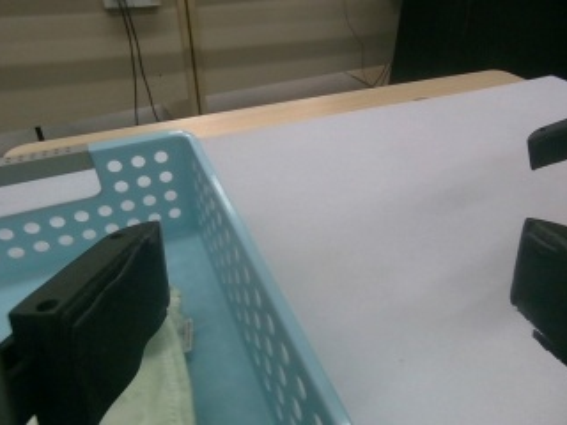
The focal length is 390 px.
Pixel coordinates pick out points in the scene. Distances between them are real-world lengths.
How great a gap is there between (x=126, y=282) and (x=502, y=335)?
0.24 m

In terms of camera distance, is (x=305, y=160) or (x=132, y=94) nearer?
(x=305, y=160)

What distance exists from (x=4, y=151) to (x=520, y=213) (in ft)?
6.21

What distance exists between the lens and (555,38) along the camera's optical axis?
98.2 cm

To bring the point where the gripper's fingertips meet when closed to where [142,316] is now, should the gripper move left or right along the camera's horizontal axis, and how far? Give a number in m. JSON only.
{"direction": "left", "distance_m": 0.045}

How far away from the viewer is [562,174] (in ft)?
1.25

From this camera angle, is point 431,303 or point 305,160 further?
point 305,160

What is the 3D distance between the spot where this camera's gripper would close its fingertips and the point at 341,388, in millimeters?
136

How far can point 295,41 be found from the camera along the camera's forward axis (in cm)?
156.3

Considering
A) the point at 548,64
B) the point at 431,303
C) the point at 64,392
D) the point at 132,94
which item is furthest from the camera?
the point at 132,94

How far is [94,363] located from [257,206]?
0.889 feet

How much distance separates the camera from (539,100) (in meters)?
0.54

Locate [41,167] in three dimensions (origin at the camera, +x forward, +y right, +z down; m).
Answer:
(0.238, -0.146, -0.027)

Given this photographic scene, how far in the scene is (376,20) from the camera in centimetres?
165.3

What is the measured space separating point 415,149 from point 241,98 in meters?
1.72

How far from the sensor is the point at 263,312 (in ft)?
0.55

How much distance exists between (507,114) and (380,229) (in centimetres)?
31.9

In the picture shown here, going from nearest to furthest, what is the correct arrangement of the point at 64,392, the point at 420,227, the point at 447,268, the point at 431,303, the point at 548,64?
the point at 64,392
the point at 431,303
the point at 447,268
the point at 420,227
the point at 548,64

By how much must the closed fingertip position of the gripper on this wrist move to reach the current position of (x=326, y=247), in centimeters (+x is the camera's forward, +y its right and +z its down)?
(18.5, 1.9, 1.9)

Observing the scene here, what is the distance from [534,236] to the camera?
0.08 m

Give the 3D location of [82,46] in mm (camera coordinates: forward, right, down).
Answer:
(1236, -632, -522)

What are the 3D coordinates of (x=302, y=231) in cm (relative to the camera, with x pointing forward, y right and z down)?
(31.2, 1.5, 1.5)

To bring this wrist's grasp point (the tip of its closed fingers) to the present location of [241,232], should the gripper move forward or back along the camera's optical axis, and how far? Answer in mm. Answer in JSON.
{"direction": "forward", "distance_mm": 71}

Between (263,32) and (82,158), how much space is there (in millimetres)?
1412

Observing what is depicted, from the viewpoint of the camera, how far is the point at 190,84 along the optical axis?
1.48m

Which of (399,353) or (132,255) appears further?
(399,353)

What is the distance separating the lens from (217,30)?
1415mm
